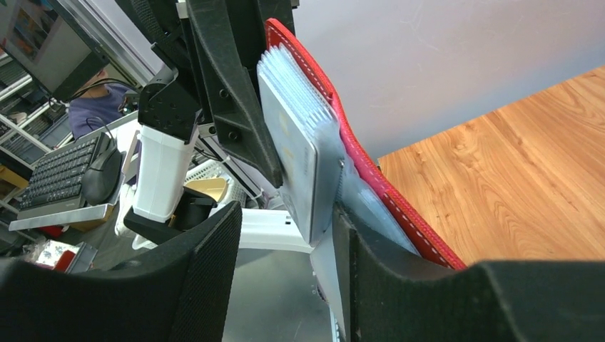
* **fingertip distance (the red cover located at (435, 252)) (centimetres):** 7
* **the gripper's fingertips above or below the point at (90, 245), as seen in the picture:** above
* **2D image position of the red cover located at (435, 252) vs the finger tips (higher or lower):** lower
